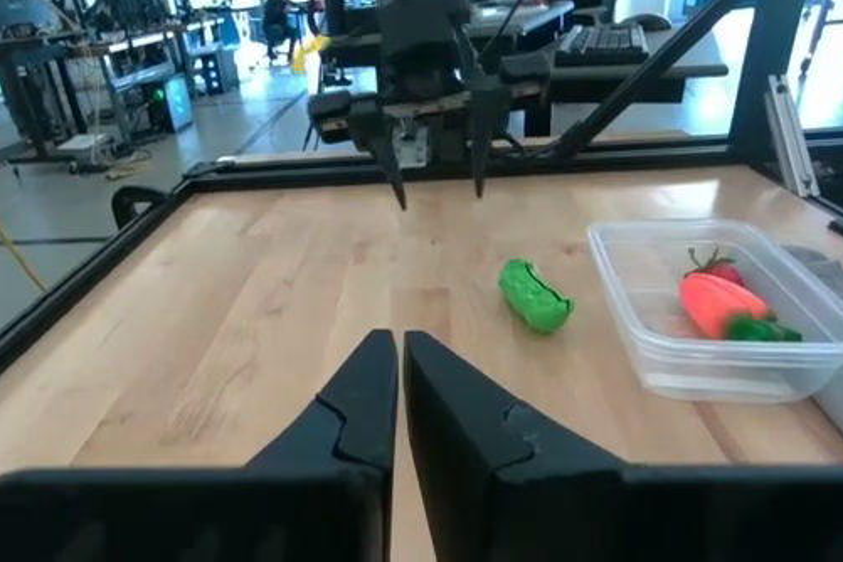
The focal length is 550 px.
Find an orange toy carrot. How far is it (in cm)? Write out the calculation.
Location: (715, 300)
Edges: (699, 327), (741, 286)
Span in the image = √((741 − 699)² + (327 − 286)²) = 59 px
True span ≈ 3.7 cm
Depth = focal length × true span / span in the image = 550 × 3.7 / 59 = 34.5 cm
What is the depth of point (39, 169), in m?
4.282
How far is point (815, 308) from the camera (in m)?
0.314
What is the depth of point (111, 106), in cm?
420.2
